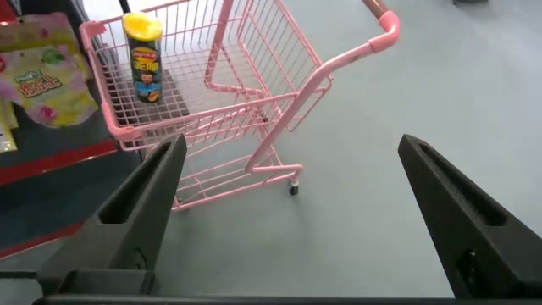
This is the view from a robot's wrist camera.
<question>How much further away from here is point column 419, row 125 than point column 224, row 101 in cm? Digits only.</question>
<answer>22</answer>
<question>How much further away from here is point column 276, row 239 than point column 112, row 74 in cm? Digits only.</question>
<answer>52</answer>
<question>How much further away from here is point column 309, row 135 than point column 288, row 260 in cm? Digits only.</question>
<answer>28</answer>
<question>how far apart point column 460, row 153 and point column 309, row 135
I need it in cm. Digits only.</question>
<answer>91</answer>
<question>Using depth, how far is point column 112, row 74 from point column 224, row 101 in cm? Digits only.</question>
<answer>75</answer>
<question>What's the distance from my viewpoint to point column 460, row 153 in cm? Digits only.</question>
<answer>160</answer>
